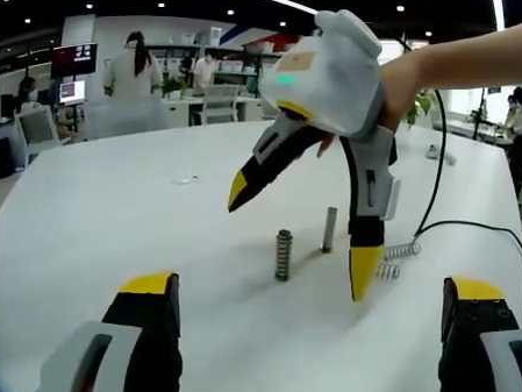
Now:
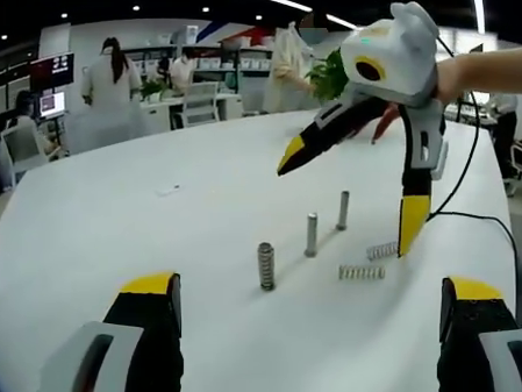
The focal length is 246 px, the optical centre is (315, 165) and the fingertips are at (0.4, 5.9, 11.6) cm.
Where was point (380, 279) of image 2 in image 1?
[393, 278]
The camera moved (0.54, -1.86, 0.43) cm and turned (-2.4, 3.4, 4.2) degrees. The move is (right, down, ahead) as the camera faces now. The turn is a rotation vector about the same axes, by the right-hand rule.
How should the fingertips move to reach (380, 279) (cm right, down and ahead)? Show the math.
Match in image 1: (393, 278)
Lens distortion: significant, but it mostly cancels in the depth
Without the rotation = (393, 278) rotated by (2.4, -3.4, -4.2) degrees = (383, 259)
Disparity in y = 259 - 279 = -20 px
Pixels from centre = 259 - 165 = 94 px
Depth = (focal length × move down - pixels from centre × move ahead) / disparity = (246 × (-1.86) - 94 × 0.43) / (-20) = (-457.56 - 40.42) / (-20) = -497.98 / (-20) = 24.9 cm
Right of the camera ≈ 7.3 cm
Down from the camera ≈ 12.8 cm
Offset = (right, down, depth) - fingertips = (7.3, 12.8, 24.9) - (0.4, 5.9, 11.6) = (6.9, 6.9, 13.3) cm
Between the fingers? no
